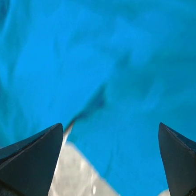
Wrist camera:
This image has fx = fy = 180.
| the blue cloth at (x=116, y=67) horizontal offset from tool tip | 6 millimetres right |
